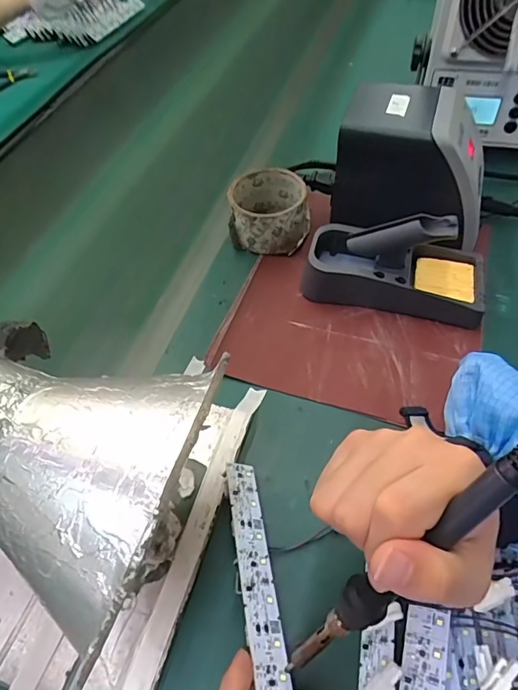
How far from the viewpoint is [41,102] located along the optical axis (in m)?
0.815

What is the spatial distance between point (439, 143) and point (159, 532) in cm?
39.8

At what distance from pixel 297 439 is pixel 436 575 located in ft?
0.670

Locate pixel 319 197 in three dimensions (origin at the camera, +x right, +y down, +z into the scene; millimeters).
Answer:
(67, -165, 525)

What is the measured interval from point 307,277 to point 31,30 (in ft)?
3.212

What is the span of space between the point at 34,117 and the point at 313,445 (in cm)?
75.9

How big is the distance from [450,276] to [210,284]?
23.8 centimetres

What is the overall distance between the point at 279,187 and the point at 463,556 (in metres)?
0.435

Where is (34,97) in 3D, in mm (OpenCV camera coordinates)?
(-397, -438, 831)

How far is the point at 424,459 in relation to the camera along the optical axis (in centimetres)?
21.4

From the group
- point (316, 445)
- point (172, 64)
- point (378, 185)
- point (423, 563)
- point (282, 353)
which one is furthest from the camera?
point (172, 64)

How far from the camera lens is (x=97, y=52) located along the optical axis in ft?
3.216

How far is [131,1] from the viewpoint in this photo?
1.077m

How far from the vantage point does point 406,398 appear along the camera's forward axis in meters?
0.402

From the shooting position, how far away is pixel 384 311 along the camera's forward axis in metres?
0.458

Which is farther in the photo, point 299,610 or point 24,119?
point 24,119

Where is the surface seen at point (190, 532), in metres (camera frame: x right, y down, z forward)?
(-0.049, 0.134, 0.337)

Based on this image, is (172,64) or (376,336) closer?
(376,336)

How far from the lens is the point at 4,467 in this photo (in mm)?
208

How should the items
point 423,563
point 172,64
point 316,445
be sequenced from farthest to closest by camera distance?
point 172,64 → point 316,445 → point 423,563

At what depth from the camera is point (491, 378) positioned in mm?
287

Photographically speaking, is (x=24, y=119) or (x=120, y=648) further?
(x=24, y=119)

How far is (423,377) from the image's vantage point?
1.347 feet
